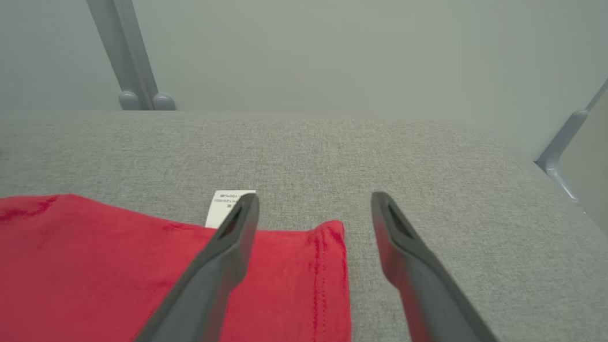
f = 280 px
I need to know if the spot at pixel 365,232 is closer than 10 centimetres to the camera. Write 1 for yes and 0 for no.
0
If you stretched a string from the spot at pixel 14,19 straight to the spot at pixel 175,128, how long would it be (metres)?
~0.490 metres.
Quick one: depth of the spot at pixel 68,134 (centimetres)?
~24.5 centimetres.
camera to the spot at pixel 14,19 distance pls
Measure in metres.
~0.473 metres.
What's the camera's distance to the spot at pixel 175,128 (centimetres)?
~26.8 centimetres.
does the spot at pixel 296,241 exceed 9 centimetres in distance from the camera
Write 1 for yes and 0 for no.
1
